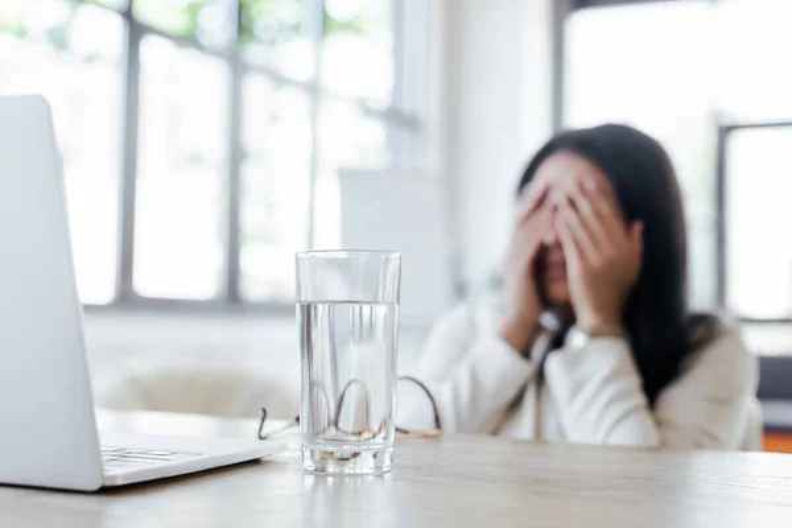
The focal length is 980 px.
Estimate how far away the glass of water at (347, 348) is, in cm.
61.1
